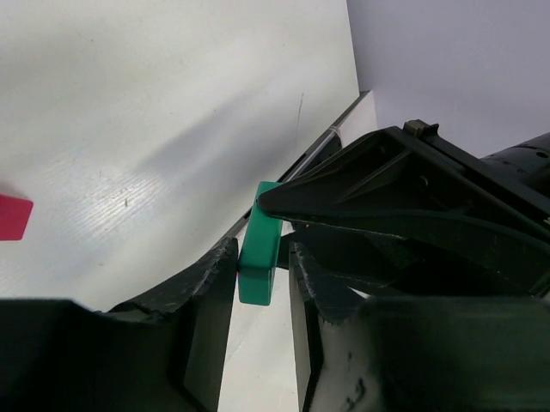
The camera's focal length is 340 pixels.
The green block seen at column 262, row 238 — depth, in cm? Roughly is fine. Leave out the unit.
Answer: 15
